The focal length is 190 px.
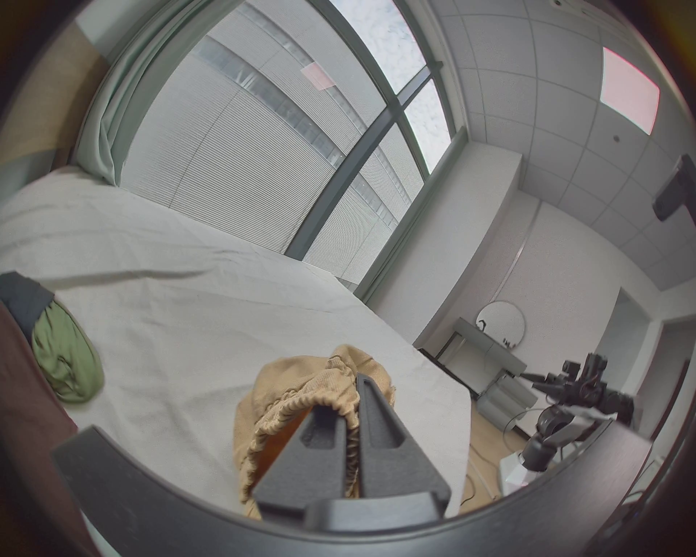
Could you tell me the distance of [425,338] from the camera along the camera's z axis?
2.16m

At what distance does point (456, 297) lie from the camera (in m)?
2.08

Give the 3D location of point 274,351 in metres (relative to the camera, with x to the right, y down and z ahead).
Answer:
(-0.172, 0.171, 0.409)

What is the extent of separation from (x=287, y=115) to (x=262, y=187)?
48.8cm

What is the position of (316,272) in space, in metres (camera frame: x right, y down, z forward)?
(-0.234, -0.051, 1.431)

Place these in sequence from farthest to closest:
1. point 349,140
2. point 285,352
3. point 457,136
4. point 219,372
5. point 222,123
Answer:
point 457,136 → point 349,140 → point 222,123 → point 285,352 → point 219,372

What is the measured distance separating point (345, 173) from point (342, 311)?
1077 millimetres

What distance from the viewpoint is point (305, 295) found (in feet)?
2.82

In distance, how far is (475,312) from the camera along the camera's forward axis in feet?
7.05

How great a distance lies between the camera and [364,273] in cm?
218.7

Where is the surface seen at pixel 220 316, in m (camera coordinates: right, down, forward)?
(-0.302, 0.089, 0.392)

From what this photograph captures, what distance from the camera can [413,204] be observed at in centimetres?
201.4

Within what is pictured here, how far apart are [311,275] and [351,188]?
80.8cm

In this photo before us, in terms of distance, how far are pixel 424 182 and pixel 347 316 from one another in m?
2.03

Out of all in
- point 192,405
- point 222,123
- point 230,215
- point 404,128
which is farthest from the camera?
point 404,128

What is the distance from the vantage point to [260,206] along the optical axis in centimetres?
113.6

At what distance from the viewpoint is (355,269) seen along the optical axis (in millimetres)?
2056

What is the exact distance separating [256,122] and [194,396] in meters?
1.27

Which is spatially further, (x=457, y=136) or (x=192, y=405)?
(x=457, y=136)

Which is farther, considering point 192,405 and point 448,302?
point 448,302

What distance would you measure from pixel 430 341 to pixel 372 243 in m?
1.49

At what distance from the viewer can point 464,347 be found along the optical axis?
6.754 feet

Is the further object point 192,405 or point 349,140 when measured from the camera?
point 349,140
